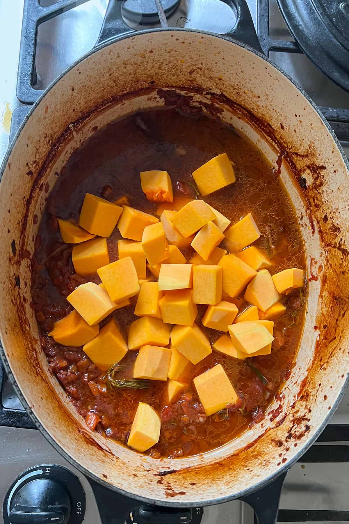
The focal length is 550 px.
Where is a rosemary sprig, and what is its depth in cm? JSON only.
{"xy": [123, 381], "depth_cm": 38.4}
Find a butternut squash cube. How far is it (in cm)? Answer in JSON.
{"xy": [106, 347], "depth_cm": 38.0}
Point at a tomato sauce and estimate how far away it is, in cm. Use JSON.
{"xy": [235, 201], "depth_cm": 40.9}
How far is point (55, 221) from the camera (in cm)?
39.2
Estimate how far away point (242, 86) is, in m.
0.390
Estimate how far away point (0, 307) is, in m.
0.342
